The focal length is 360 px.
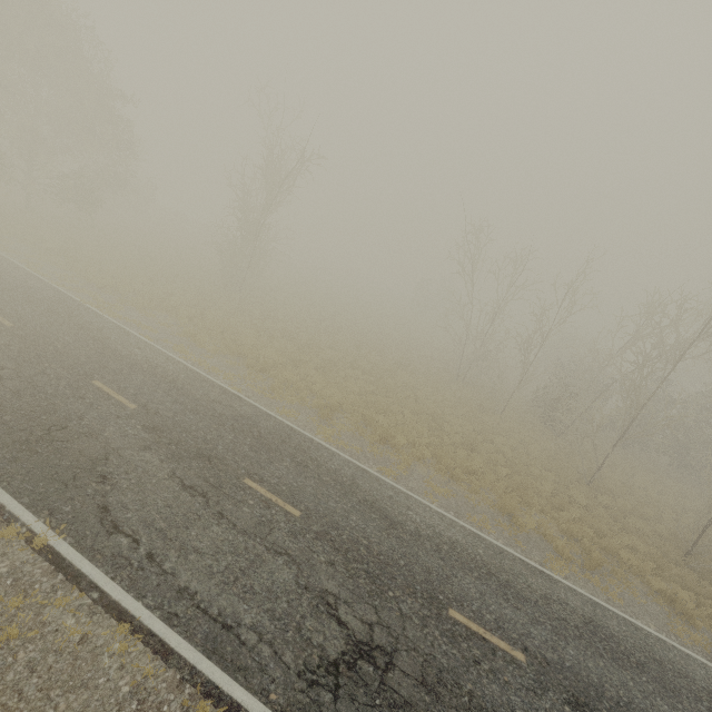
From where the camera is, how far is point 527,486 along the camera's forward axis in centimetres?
1530

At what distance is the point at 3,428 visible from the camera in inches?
325

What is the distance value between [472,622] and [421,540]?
2.22 meters

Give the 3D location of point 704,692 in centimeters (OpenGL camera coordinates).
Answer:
(861, -831, -879)

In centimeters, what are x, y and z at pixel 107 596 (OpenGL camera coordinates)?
(-424, -410, -607)

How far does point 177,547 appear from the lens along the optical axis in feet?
23.6

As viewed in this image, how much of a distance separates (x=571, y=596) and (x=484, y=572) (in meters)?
2.87

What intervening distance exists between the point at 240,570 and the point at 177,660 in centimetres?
173

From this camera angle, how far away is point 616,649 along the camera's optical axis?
8.99 meters

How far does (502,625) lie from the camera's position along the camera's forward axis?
831 centimetres

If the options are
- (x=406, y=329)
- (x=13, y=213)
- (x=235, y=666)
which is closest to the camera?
(x=235, y=666)

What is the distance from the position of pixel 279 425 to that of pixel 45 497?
6565 millimetres

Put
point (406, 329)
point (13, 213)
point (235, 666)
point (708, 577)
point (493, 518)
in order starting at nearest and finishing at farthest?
point (235, 666), point (493, 518), point (708, 577), point (13, 213), point (406, 329)

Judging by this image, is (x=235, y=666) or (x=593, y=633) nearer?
(x=235, y=666)

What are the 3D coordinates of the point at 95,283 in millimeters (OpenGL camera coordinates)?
(-13706, 3828, -18703)

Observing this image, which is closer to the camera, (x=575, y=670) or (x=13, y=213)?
(x=575, y=670)

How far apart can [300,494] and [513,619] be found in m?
6.02

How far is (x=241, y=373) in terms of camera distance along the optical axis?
15.7 m

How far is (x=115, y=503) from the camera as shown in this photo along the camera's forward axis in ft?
24.9

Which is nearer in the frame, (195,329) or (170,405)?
(170,405)

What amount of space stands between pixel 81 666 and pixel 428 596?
6570 millimetres
